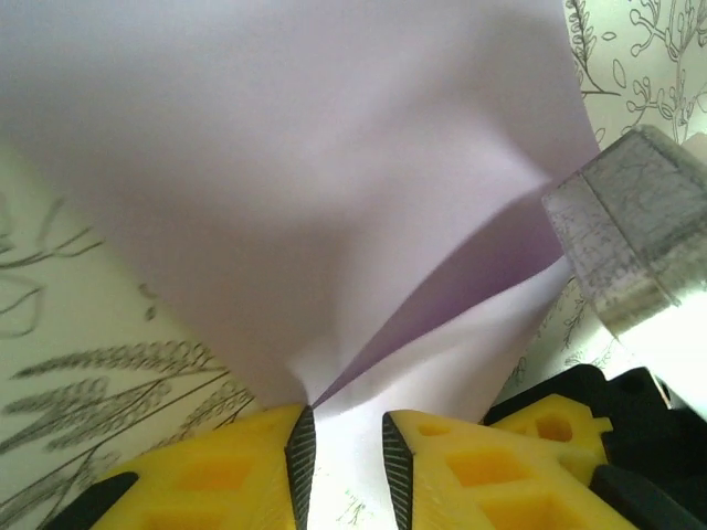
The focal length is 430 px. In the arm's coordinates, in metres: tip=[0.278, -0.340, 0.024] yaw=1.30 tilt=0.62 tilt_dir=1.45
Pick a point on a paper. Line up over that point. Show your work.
Paper: at (285, 160)
Going straight down, the gripper lands at: (365, 423)
Offset right in the picture ≈ -0.011 m
Offset up in the picture ≈ 0.056 m
Picture right, in the arm's axes = (cos(yaw), sin(yaw)) = (cos(1.30), sin(1.30)) = (0.267, 0.964)
Picture up, in the arm's axes = (-sin(yaw), cos(yaw)) = (-0.964, 0.267)
Move = offset right × picture right + offset up × picture up = -0.011 × (0.267, 0.964) + 0.056 × (-0.964, 0.267) = (-0.057, 0.004) m
Goal = tip + move = (0.278, -0.340) + (-0.057, 0.004) = (0.221, -0.336) m
Distance to move = √((-0.057)² + 0.004²) = 0.057 m
Lined up already (within 0.02 m)? 0.057 ≥ 0.02, so no
